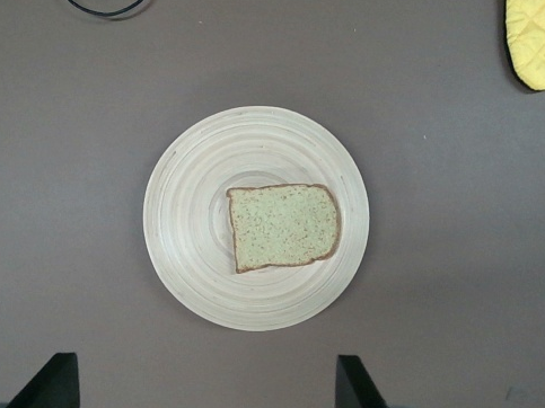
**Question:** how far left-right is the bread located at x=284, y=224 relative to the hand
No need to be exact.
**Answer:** To line the gripper up with the bread located at x=284, y=224, it needs to move 8 cm right.

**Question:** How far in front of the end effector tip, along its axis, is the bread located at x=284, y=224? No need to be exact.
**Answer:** Along the gripper's pointing direction, the bread located at x=284, y=224 lies ahead of the fingertips by 42 cm.

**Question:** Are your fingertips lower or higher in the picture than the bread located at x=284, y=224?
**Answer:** In the picture, the fingertips appear lower than the bread located at x=284, y=224.

